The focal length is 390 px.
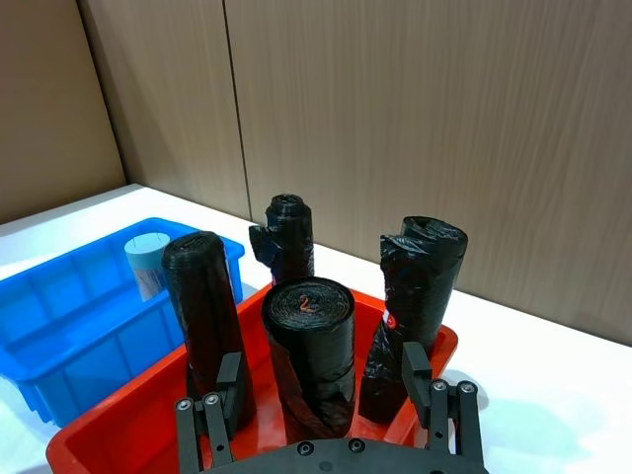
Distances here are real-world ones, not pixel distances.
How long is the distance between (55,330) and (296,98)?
404 mm

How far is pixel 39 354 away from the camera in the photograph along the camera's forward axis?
0.402 metres

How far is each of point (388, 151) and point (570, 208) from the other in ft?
0.656

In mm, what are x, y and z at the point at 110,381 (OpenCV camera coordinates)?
(-181, 128, 341)

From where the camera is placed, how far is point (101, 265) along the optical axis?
47.9cm

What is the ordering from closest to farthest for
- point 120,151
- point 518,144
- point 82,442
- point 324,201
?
point 82,442, point 518,144, point 324,201, point 120,151

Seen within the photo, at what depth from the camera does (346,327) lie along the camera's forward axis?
0.612ft

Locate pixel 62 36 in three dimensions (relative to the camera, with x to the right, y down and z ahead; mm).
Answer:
(-478, -383, 731)

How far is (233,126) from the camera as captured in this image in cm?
62.1

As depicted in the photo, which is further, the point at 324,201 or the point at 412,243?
the point at 324,201

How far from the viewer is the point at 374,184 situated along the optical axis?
0.500 m

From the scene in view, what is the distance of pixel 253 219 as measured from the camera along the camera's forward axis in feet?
2.236

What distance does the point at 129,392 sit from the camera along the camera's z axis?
0.266 metres

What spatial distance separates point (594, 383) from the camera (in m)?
0.347

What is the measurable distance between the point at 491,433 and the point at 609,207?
227 millimetres

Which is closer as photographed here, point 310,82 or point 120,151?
point 310,82

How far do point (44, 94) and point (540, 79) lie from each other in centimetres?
82.1

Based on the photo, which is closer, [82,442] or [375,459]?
[375,459]

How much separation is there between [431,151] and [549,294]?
201 mm

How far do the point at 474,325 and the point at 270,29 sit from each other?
444mm

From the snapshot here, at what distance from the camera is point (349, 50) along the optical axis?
450 mm

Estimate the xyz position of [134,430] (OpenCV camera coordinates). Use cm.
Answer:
(-12.9, 13.8, 27.6)

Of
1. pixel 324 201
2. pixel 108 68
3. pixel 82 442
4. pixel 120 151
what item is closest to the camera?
pixel 82 442
